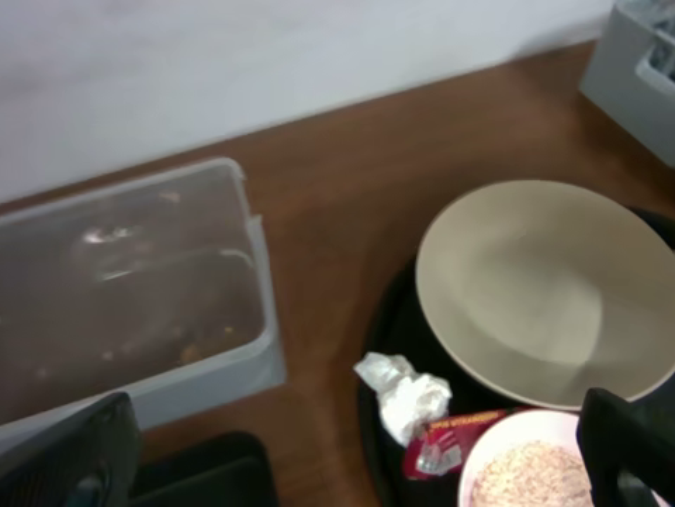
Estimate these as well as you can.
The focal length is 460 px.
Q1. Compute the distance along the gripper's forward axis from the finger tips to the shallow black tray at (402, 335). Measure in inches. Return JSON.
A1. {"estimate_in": 9.6}

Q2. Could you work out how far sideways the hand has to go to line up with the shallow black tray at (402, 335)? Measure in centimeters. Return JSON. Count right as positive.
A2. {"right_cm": 3.3}

